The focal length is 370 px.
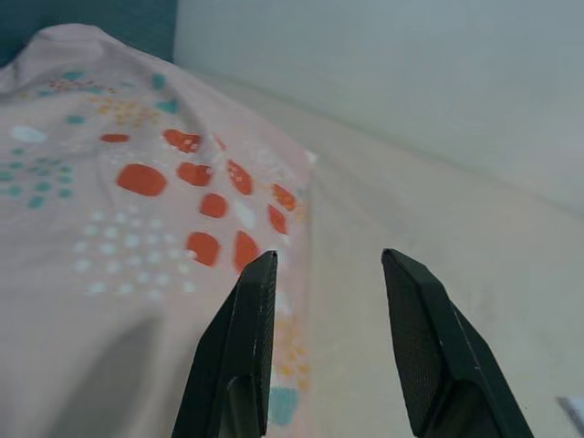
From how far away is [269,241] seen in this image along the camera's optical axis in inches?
10.99

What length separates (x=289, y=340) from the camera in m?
0.239

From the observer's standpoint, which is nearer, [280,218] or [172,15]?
[280,218]

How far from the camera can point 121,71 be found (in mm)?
377

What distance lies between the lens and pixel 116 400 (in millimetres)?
143

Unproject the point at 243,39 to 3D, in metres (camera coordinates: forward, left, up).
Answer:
(0.824, 0.109, 0.389)

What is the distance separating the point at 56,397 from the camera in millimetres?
134

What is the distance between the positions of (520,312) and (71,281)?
0.596 m

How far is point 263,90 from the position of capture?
0.880m

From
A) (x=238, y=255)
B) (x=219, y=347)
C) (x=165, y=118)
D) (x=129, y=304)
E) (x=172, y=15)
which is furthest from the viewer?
(x=172, y=15)

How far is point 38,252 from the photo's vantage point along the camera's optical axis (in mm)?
168

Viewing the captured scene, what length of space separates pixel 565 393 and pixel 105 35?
2.316 ft

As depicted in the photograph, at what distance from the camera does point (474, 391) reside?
6.7 centimetres

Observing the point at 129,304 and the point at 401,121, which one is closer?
the point at 129,304

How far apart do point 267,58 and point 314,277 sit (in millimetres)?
581

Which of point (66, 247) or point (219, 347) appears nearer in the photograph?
point (219, 347)

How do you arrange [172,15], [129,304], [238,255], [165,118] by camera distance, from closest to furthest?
[129,304] < [238,255] < [165,118] < [172,15]

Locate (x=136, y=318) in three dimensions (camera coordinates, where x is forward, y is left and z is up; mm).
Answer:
(167, 70, -47)

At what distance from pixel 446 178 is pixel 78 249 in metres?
0.844

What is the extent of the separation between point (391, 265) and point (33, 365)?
0.135 meters

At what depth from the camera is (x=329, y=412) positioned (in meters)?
0.322

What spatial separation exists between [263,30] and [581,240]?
0.875 metres

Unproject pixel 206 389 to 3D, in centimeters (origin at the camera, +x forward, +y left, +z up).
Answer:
(6.6, 1.5, -3.1)
